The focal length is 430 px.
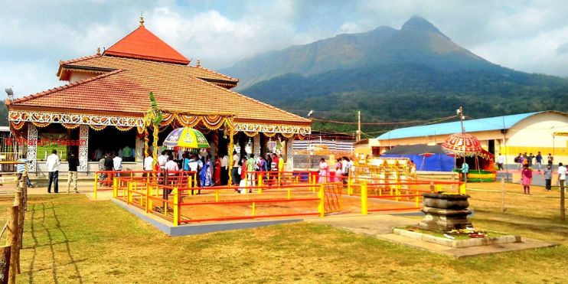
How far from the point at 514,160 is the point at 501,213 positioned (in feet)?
71.5

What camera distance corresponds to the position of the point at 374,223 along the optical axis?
1007 centimetres

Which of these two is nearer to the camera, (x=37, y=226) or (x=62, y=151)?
(x=37, y=226)

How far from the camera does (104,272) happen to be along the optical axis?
6.17 m

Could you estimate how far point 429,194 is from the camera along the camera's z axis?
340 inches

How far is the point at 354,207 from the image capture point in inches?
532

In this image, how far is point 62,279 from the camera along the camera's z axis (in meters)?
5.76

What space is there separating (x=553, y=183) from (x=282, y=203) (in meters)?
20.0

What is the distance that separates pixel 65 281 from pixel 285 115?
61.6ft

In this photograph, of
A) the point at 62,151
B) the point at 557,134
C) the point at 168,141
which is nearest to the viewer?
the point at 168,141

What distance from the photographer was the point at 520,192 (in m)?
22.3

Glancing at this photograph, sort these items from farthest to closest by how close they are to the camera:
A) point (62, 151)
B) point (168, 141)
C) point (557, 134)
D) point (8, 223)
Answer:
1. point (62, 151)
2. point (557, 134)
3. point (168, 141)
4. point (8, 223)

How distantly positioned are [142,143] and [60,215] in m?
10.3

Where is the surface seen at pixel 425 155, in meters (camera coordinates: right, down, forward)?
(11.09, 1.02, 33.62)

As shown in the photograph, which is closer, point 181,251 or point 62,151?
point 181,251

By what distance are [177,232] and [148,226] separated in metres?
1.47

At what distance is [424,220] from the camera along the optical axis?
8.60 m

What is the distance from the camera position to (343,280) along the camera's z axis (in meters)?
5.73

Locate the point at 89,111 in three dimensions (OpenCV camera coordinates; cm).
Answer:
(-866, -137, 1909)

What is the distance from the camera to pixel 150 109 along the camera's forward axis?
13273 millimetres

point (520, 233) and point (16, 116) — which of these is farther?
point (16, 116)

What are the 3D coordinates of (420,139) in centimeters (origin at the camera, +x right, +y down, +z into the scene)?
(1385, -23, 4338)

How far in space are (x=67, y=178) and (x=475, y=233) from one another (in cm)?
1768
